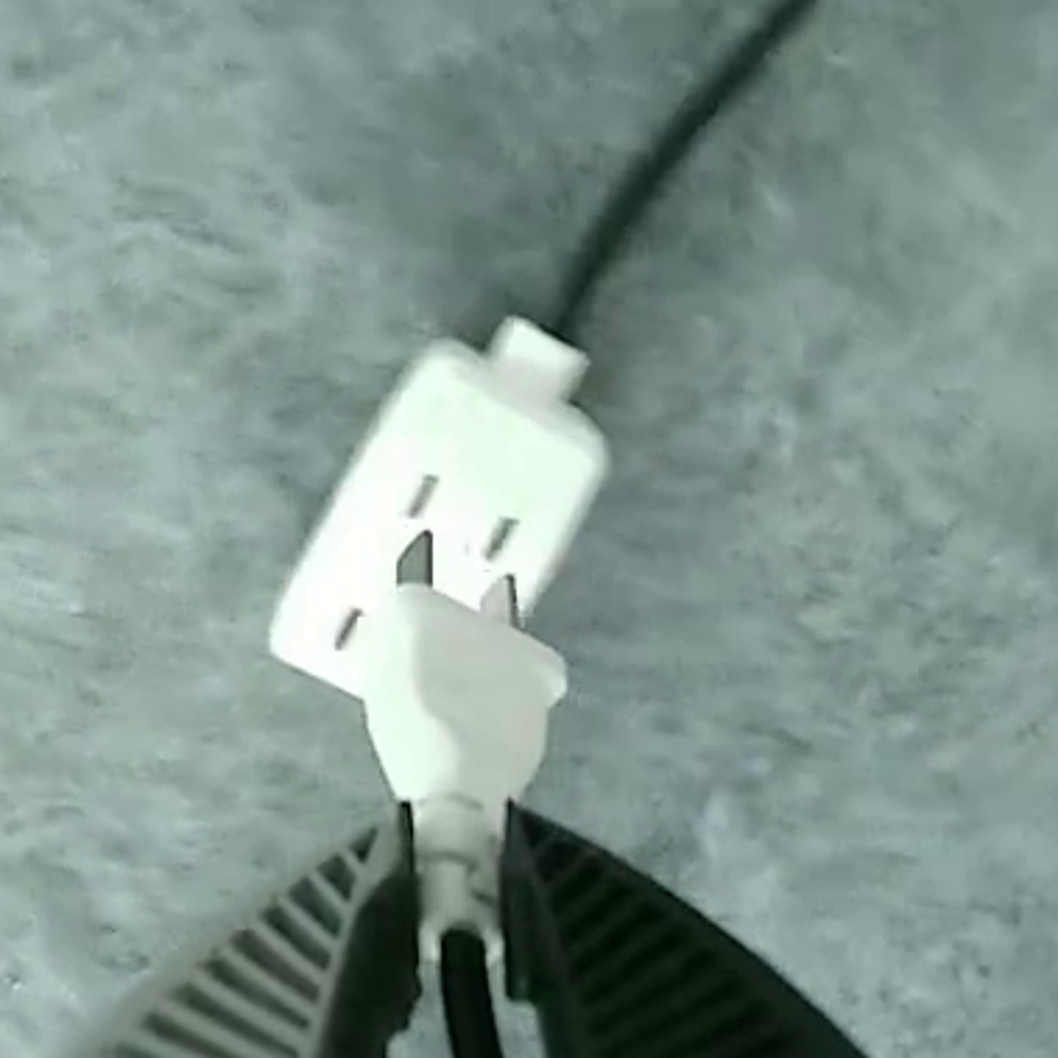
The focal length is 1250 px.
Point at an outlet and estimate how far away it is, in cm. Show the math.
Location: (481, 456)
Opposite edges: (353, 463), (554, 573)
Size in pixels = √((554 − 353)² + (573 − 463)²) = 229 px
Physical size ≈ 3.1 cm
Depth = focal length × physical size / size in pixels = 1250 × 3.1 / 229 = 16.9 cm
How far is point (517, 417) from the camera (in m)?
0.17
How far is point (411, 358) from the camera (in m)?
0.18
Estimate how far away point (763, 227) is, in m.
0.17
